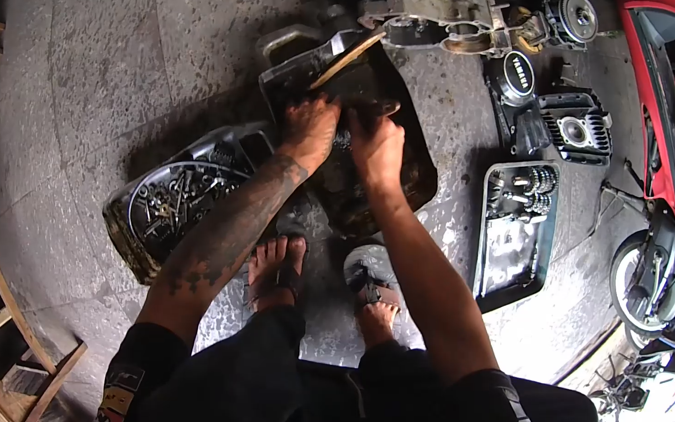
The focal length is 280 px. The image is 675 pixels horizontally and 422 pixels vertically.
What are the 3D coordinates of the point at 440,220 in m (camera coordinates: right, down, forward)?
(0.206, 0.019, 0.543)

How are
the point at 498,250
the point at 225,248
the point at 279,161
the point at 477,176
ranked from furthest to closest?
the point at 498,250
the point at 477,176
the point at 279,161
the point at 225,248

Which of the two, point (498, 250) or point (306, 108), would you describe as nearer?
point (306, 108)

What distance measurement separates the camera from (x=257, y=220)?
0.297 m

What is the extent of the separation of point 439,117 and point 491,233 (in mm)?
287

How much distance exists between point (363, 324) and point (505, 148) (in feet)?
1.509

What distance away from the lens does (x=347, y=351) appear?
0.591m

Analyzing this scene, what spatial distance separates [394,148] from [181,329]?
1.054 ft

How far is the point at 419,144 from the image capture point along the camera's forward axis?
0.409 meters

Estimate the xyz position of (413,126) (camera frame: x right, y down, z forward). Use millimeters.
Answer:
(114, -125, 397)

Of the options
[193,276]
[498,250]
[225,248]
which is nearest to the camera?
[193,276]

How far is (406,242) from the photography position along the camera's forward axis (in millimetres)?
328

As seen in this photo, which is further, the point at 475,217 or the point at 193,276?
the point at 475,217

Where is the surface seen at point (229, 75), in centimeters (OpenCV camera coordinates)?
(-17.8, -22.5, 40.7)

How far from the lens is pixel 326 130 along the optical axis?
35.9cm

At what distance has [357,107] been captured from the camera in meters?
0.385

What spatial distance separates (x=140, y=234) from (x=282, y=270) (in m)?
0.276

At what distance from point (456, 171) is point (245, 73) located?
426 millimetres

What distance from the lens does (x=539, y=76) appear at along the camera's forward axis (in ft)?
1.612

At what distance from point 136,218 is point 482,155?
0.688 meters

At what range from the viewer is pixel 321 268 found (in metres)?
0.525

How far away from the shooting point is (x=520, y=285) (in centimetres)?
61.5
